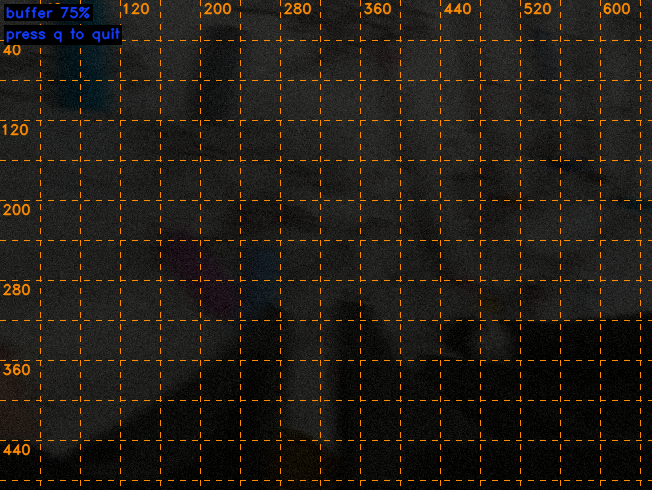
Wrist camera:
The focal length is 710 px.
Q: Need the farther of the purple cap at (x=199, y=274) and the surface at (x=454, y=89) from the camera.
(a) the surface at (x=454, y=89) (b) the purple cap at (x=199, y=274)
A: (a) the surface at (x=454, y=89)
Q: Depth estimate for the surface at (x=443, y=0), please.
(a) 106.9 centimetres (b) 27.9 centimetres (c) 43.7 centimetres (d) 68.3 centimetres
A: (b) 27.9 centimetres
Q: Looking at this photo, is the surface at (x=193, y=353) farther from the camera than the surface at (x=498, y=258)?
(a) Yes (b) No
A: (b) No
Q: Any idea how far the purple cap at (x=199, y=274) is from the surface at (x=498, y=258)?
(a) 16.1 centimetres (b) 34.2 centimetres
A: (a) 16.1 centimetres
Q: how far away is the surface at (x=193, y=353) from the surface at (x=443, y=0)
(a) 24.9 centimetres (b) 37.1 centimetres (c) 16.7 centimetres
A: (c) 16.7 centimetres
